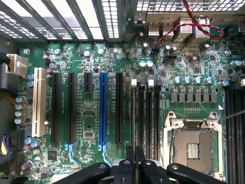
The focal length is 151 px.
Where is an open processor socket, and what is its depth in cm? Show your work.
Pixel: (193, 147)
Endpoints: (163, 145), (222, 145)
Apparent size = 222 - 163 = 59 px
Real size ≈ 7.8 cm
Distance from the camera = focal length × real size / apparent size = 151 × 7.8 / 59 = 20.0 cm
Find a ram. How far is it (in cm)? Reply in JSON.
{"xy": [133, 115], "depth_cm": 19.6}
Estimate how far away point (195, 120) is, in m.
0.194
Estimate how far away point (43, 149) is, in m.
0.197
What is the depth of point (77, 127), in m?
0.198
